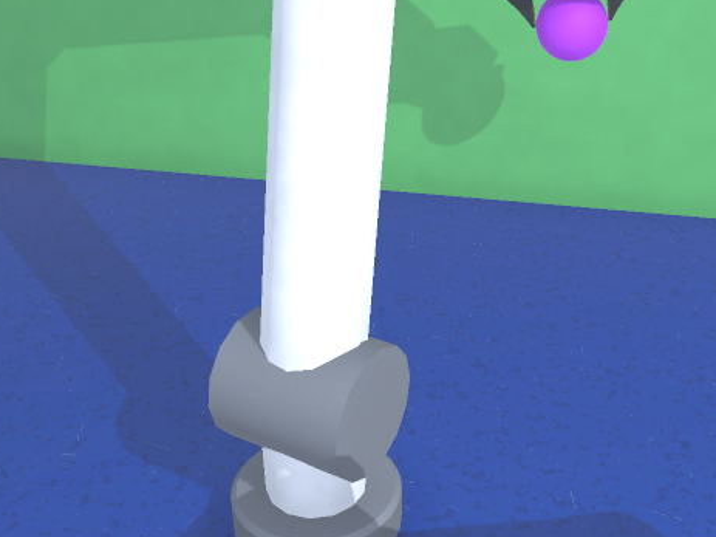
[request] What's the depth to the ball at 571,25 in cm?
[reply] 86.7 centimeters
[request] Camera distance of the spot at pixel 450,297 in cm?
[reply] 96.2 centimeters
[request] So how far away from us is the spot at pixel 223,417 in this picture in cm?
[reply] 63.0 centimeters
[request] Along the viewing direction, how far away is the spot at pixel 405,435 in cm?
[reply] 77.7 centimeters
[request] From where the camera stands, is the spot at pixel 323,92 or the spot at pixel 316,480 closer?
[reply] the spot at pixel 323,92
[request] From the camera's point of view, is the spot at pixel 272,477 more than 28 centimeters away? Return a boolean.
[reply] true
[request] Depth reading at the spot at pixel 237,364 in cm?
[reply] 61.8 centimeters
[request] Estimate, in the real 3D scene, the distance from the ball at 571,25 to the spot at pixel 223,417. In cm, please.
[reply] 48.4 centimeters
